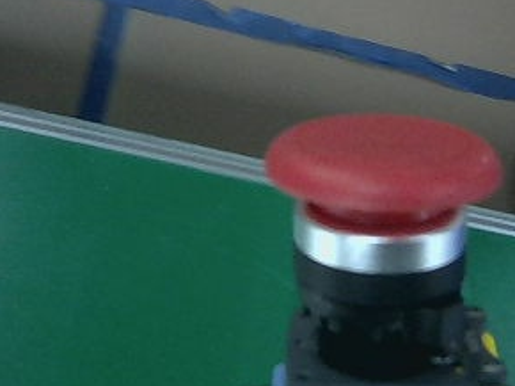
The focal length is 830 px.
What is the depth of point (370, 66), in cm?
32.2
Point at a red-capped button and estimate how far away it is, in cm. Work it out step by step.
Pixel: (380, 173)
Endpoints: (269, 174), (501, 174)
Size in pixels = 501 - 269 = 232 px
Actual size ~ 4.1 cm
Distance from the camera = focal length * actual size / size in pixels = 830 * 4.1 / 232 = 14.7 cm
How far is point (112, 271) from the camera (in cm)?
25.7
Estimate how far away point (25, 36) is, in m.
0.308
